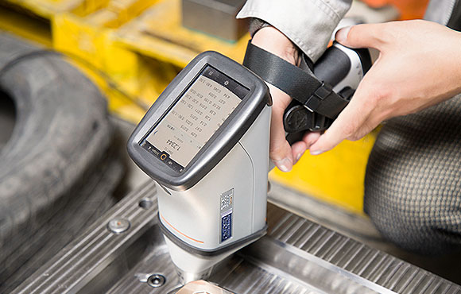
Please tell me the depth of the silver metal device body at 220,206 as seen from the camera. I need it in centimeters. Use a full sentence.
The z-distance from the camera to the silver metal device body at 220,206 is 82.2 centimeters.

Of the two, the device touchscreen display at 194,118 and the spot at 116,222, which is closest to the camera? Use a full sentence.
Of the device touchscreen display at 194,118 and the spot at 116,222, the camera is closer to the device touchscreen display at 194,118.

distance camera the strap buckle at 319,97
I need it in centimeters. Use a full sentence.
Looking through the camera, the strap buckle at 319,97 is about 88.1 centimeters away.

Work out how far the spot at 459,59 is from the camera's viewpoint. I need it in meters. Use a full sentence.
From where the picture was taken, the spot at 459,59 is about 0.880 meters away.

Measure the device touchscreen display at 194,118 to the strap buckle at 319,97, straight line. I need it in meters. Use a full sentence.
Taking depth into account, the device touchscreen display at 194,118 and the strap buckle at 319,97 are 0.155 meters apart.

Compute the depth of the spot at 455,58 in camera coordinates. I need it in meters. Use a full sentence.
Along the camera's viewing axis, the spot at 455,58 is 0.880 meters out.

